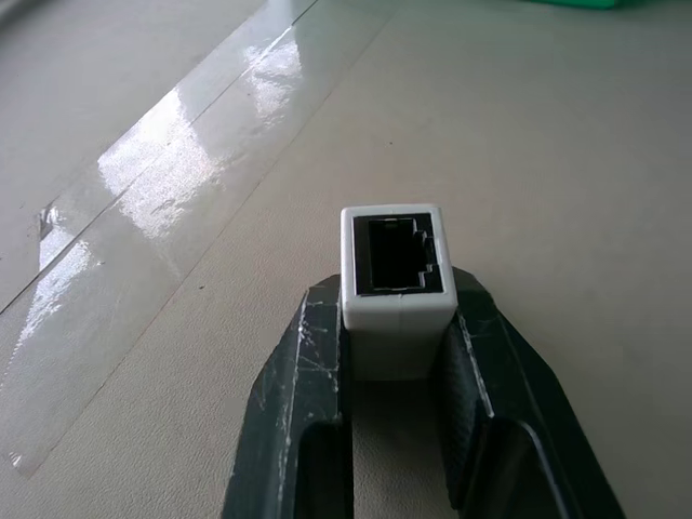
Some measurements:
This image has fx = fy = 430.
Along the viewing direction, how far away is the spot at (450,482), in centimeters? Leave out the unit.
6.9
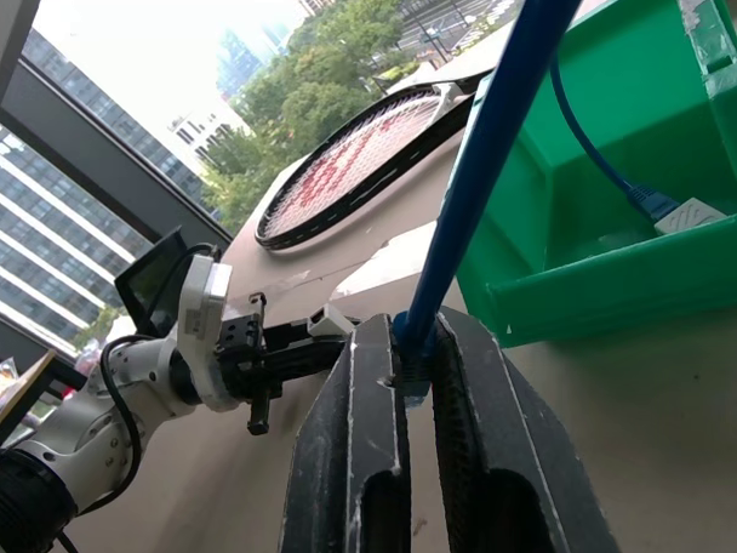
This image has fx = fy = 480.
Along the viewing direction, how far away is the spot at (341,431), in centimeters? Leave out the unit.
6.5
